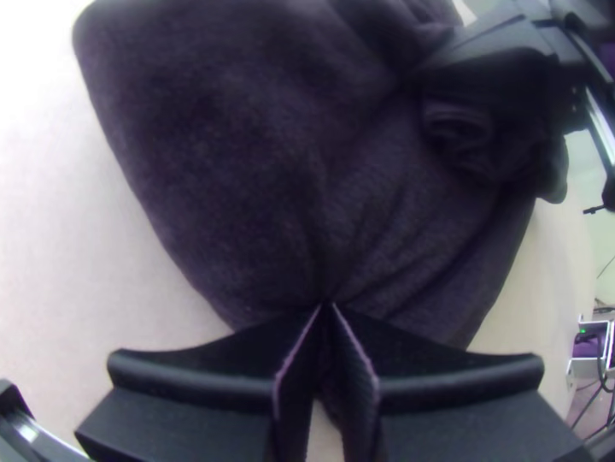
**Question:** Looking at this photo, what's the depth of point column 244, row 413?
[1] 3.8 cm [2] 2.2 cm
**Answer:** 1

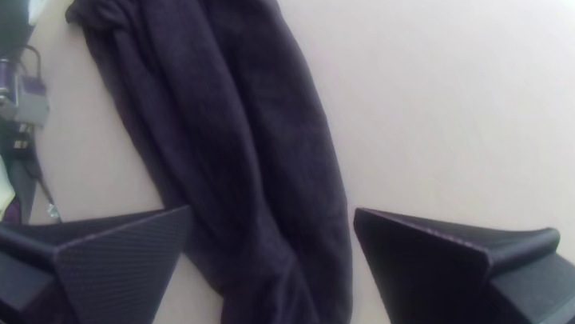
**Question:** Looking at this photo, what's the depth of point column 354, row 261?
[1] 39.8 cm [2] 19.9 cm
**Answer:** 2

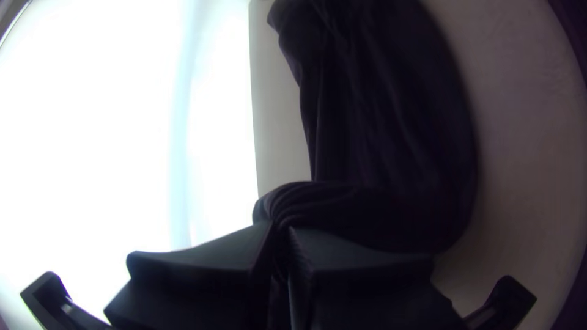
**Question:** Looking at this photo, what's the depth of point column 214, row 190?
[1] 52.3 cm [2] 82.9 cm
**Answer:** 1

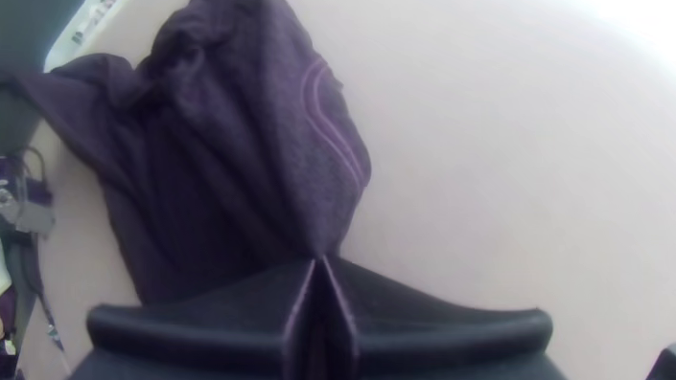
**Question:** Looking at this photo, what's the depth of point column 399, row 262?
[1] 21.4 cm [2] 34.2 cm [3] 54.8 cm [4] 87.8 cm
**Answer:** 1

